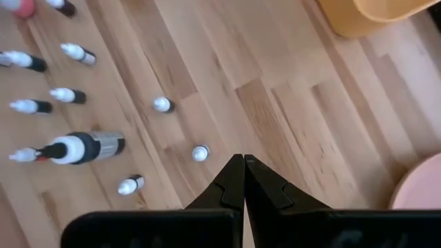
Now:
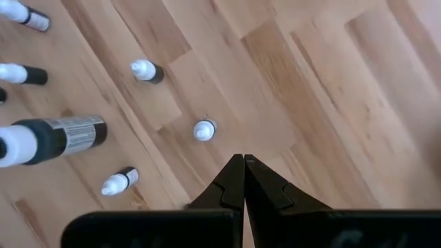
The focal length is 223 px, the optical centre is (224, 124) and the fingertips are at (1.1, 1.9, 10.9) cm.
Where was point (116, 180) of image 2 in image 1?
[128, 183]
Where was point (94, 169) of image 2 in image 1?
[109, 173]
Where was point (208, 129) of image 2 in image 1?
[203, 152]
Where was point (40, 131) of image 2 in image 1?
[87, 141]
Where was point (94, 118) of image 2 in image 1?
[118, 134]
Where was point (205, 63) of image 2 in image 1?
[207, 103]
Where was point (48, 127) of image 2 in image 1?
[91, 139]
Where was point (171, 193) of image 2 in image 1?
[168, 199]
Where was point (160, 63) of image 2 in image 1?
[174, 99]
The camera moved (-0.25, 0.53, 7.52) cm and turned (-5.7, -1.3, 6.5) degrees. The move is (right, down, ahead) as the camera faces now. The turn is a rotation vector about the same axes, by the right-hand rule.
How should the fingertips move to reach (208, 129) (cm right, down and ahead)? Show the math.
Same point in image 1: (203, 152)
Lens distortion: small
Without the rotation = (203, 152) rotated by (5.7, 1.3, -6.5) degrees = (210, 132)
Parallax in y = 132 − 129 = 3 px, too small to triangulate
Estimated depth ≈ 19.2 cm
Right of the camera = (x − centre x) × depth / focal length = (208 − 224) × 19.2 / 223 = -1.4 cm
Down from the camera = (y − centre y) × depth / focal length = (129 − 124) × 19.2 / 223 = 0.4 cm
Offset = (right, down, depth) − fingertips = (-1.4, 0.4, 19.2) − (1.1, 1.9, 10.9) = (-2.5, -1.5, 8.3) cm
If I closed now, would that point be between the fingertips? no
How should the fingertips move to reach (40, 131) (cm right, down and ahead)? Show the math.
Same point in image 1: (87, 141)
Lens distortion: small
Without the rotation = (87, 141) rotated by (5.7, 1.3, -6.5) degrees = (96, 134)
Parallax in x = 96 − 40 = 56 px
Pixels from centre = 96 − 224 = -128 px
Depth = (focal length × move right − pixels from centre × move ahead) / parallax = (223 × (-0.25) − (-128) × 7.52) / 56 = (-55.75 − (-962.56)) / 56 = 906.81 / 56 = 16.2 cm
Right of the camera = (x − centre x) × depth / focal length = (40 − 224) × 16.2 / 223 = -13.4 cm
Down from the camera = (y − centre y) × depth / focal length = (131 − 124) × 16.2 / 223 = 0.5 cm
Offset = (right, down, depth) − fingertips = (-13.4, 0.5, 16.2) − (1.1, 1.9, 10.9) = (-14.5, -1.4, 5.3) cm
If I closed now, would that point be between the fingertips? no
